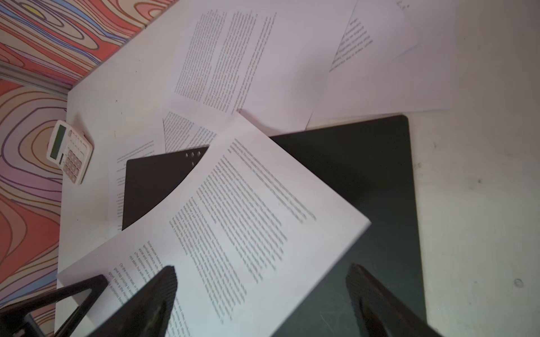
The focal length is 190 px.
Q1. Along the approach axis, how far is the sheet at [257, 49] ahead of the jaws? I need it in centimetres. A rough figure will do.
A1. It's 25 cm.

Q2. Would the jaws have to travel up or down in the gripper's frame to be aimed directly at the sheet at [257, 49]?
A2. Move up.

